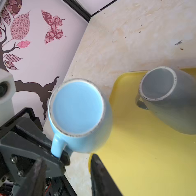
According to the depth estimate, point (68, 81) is 14.5 cm from the camera.
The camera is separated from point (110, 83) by 46.2 cm.
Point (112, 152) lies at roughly 35.9 cm from the camera.
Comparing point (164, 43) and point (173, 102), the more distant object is point (164, 43).
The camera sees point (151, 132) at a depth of 31.5 cm.
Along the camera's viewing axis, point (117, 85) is 42.7 cm out.
